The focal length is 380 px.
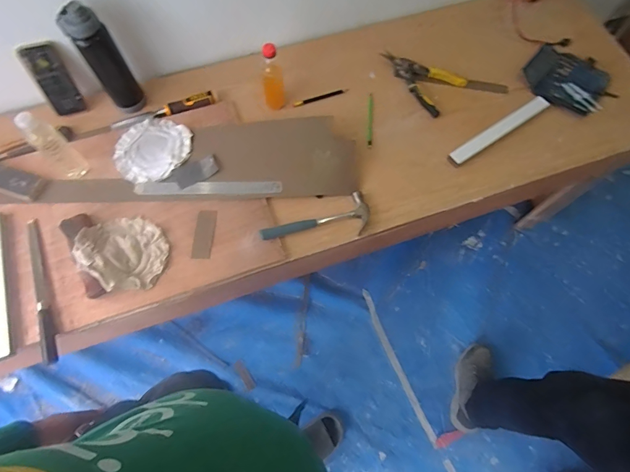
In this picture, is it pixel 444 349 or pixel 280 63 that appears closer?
pixel 280 63

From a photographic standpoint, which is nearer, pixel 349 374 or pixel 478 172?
pixel 478 172

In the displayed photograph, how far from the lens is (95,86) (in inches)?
37.22

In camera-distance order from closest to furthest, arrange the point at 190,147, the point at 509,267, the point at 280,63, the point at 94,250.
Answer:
the point at 94,250 → the point at 190,147 → the point at 280,63 → the point at 509,267

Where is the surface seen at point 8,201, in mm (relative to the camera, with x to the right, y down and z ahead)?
(-684, -78, 849)

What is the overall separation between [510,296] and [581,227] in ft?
1.61

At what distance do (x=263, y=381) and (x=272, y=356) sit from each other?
0.09 metres

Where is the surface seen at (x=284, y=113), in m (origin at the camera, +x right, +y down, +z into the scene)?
(-0.078, -0.315, 0.982)

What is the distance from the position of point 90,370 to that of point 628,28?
253.8 centimetres

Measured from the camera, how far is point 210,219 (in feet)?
2.77

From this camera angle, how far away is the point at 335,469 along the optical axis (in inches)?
47.39

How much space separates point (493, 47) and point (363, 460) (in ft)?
4.26

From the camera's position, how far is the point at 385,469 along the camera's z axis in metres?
1.21

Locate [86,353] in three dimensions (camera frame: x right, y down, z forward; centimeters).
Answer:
(-81.2, 41.7, 135.4)

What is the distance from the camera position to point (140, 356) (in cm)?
133.9

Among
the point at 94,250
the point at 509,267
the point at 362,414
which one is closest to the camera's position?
the point at 94,250

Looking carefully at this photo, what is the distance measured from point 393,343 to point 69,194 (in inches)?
42.47

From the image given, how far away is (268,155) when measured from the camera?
0.92 metres

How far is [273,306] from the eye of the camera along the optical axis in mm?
1373

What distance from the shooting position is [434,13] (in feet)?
3.56

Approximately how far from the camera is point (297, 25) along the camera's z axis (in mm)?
1050

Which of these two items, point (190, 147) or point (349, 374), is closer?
point (190, 147)

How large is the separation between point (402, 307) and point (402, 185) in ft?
2.08
